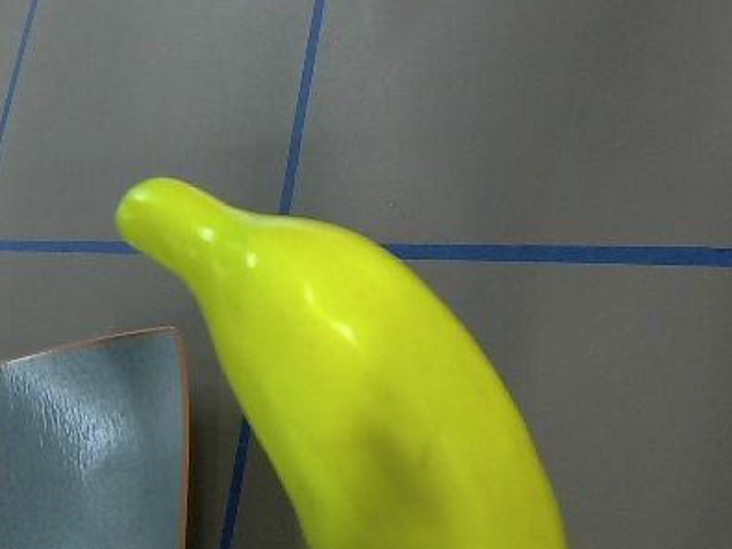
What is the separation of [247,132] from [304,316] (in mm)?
553

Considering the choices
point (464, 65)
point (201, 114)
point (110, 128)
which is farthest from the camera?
point (110, 128)

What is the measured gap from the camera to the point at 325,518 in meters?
0.136

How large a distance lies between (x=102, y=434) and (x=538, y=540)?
0.524 m

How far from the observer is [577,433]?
0.469m

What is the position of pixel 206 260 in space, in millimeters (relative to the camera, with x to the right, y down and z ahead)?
(-27, -2, 147)

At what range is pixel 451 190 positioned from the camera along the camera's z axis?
0.547m

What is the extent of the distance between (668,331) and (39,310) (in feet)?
1.819

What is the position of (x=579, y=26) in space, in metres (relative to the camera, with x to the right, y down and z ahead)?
(0.132, -0.153, 0.517)

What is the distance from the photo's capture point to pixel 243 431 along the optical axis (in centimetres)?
60.5

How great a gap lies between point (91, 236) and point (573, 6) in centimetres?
45.7

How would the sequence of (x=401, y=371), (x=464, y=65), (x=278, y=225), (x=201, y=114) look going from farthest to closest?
(x=201, y=114) → (x=464, y=65) → (x=278, y=225) → (x=401, y=371)

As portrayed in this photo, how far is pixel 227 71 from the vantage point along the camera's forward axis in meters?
0.696

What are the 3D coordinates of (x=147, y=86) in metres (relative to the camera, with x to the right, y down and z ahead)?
(-0.194, -0.167, 0.752)

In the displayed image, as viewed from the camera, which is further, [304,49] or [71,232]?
[71,232]

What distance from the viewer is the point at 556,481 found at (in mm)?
471

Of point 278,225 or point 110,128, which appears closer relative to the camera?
point 278,225

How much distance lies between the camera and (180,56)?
73.4cm

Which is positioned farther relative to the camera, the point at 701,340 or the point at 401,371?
the point at 701,340

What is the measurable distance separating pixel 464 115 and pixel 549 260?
11.8 centimetres

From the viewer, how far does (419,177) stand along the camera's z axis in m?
0.564

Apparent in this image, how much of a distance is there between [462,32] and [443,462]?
483mm

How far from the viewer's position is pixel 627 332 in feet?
1.520
